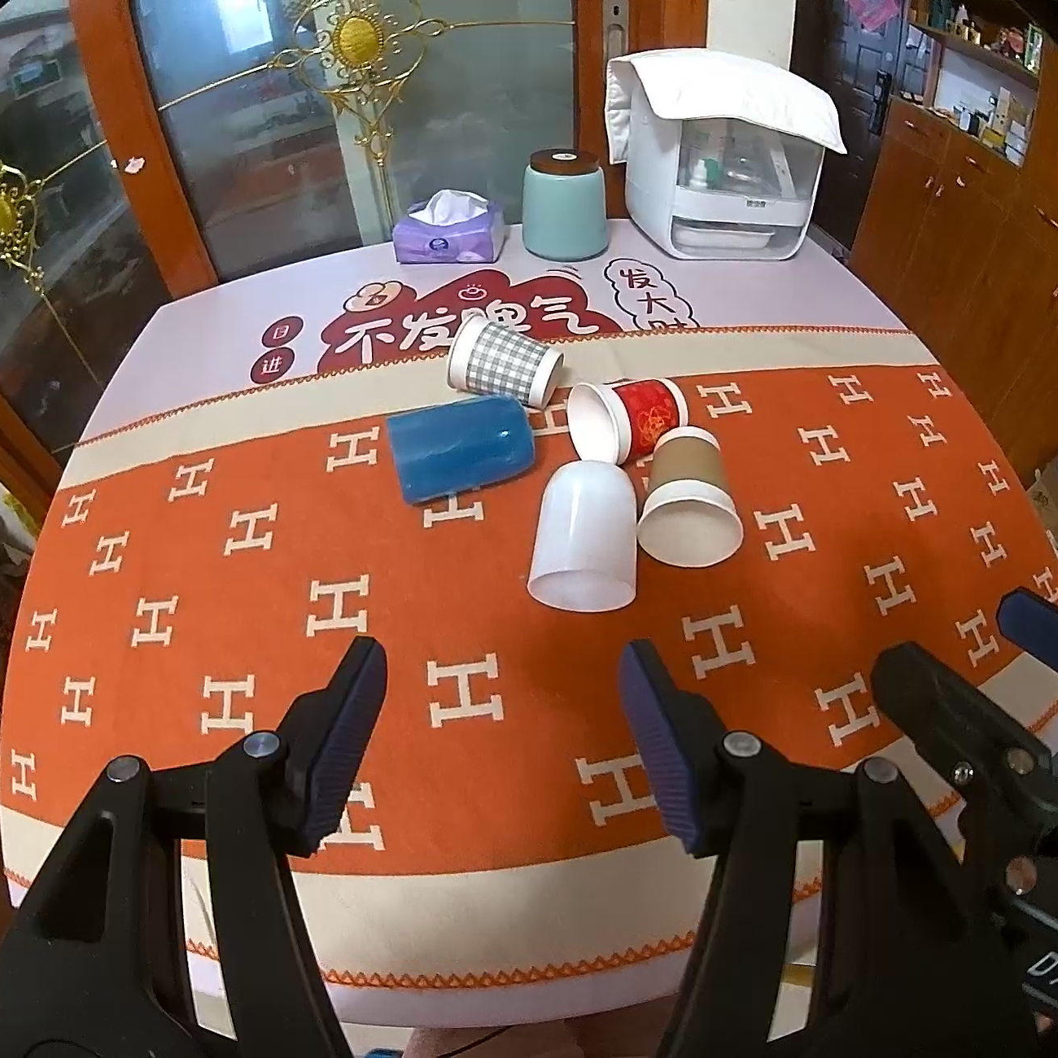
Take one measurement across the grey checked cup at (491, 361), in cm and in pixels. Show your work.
Actual size ~ 9.5 cm
Opposite edges: (452, 343), (553, 390)
Apparent size = sqrt((553 - 452)**2 + (390 - 343)**2) = 111 px
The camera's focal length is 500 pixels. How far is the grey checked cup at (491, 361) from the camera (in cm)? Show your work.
Distance = focal length * actual size / apparent size = 500 * 9.5 / 111 = 42.8 cm
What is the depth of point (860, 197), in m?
1.932
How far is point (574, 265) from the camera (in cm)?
59.9
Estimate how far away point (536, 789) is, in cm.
27.5
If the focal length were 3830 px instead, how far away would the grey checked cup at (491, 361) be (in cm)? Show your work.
Distance = focal length * actual size / apparent size = 3830 * 9.5 / 111 = 327.8 cm
